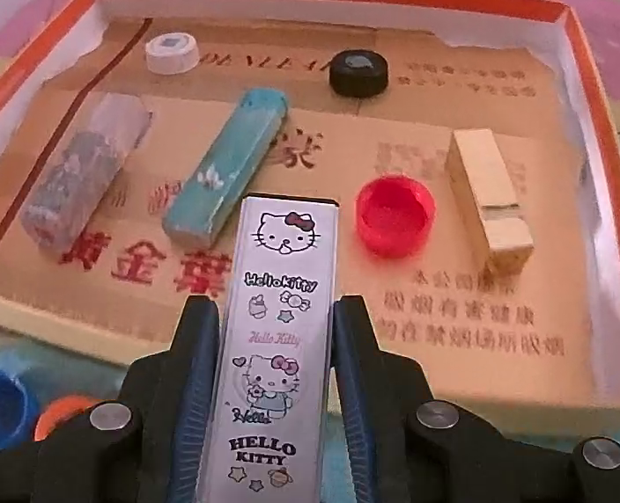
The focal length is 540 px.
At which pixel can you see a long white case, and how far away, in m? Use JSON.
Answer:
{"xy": [276, 344], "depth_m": 0.118}

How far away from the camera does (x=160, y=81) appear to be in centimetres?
27.2

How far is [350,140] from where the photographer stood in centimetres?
23.8

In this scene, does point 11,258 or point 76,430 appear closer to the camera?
point 76,430

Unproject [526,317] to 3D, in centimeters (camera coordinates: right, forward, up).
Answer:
(7.9, 18.7, -2.6)

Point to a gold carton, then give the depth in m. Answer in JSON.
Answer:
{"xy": [491, 203], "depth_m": 0.195}

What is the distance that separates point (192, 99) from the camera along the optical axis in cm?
26.2

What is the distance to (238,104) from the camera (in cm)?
24.1

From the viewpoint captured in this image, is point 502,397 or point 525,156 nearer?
point 502,397

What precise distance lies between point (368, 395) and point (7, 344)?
0.516 ft

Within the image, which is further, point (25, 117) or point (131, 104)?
point (25, 117)

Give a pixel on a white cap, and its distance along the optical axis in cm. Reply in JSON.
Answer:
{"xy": [172, 54], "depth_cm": 27.0}

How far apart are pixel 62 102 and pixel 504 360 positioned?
24.8 cm

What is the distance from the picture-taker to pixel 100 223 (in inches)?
8.70

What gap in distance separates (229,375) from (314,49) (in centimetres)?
22.3

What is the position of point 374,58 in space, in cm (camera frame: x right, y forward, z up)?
(3.3, 25.8, 9.6)

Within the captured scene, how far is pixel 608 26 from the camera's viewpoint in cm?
30.1

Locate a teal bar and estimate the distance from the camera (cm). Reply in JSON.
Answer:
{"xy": [226, 175], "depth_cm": 21.6}

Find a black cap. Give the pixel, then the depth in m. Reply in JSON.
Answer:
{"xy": [360, 72], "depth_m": 0.251}

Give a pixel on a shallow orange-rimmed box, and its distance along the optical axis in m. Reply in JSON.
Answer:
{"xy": [610, 132], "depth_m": 0.197}

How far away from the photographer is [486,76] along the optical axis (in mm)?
265

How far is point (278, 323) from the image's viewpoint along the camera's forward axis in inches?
4.75

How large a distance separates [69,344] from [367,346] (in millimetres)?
120
